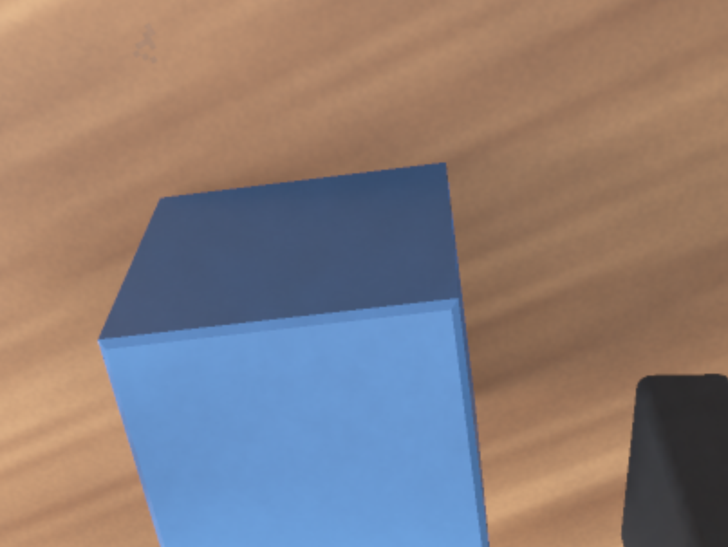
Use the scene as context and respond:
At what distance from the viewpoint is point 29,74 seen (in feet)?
0.421

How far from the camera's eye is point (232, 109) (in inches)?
5.10

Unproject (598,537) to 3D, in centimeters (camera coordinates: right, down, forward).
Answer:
(3.2, 3.6, 15.6)

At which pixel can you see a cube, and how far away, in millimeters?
[302,389], 107 millimeters

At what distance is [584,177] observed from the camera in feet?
0.433

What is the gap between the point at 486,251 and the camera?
5.38 inches

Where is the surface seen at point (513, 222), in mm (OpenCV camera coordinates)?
(17, -6, 135)

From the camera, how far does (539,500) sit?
15.4 cm

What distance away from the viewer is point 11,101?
130 mm

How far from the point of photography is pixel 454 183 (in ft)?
0.436

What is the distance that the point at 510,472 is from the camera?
5.97 inches
